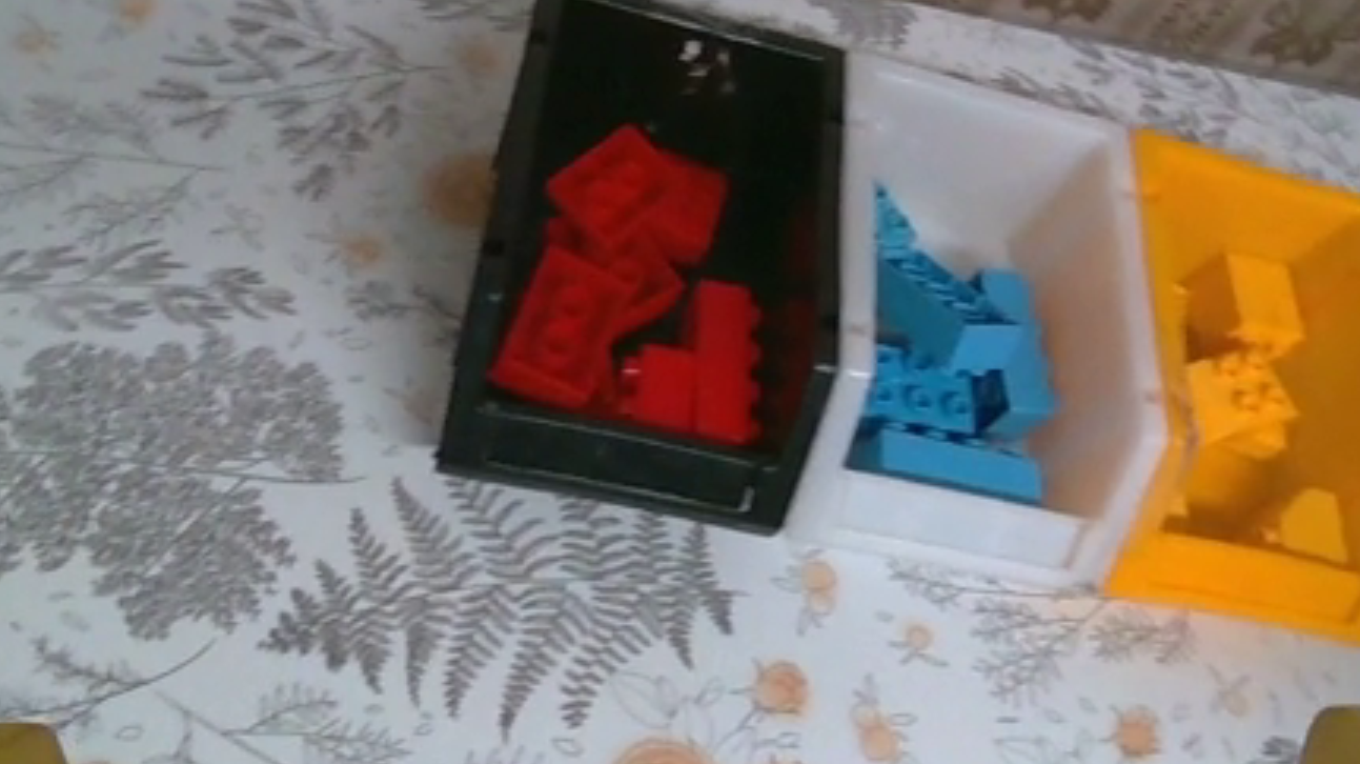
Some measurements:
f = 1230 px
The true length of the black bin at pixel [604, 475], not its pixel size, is 18 cm.
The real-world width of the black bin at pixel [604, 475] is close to 13 cm.
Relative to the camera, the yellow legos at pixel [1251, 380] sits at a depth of 50 cm.
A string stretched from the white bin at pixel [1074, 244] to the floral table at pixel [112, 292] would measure 37 cm.
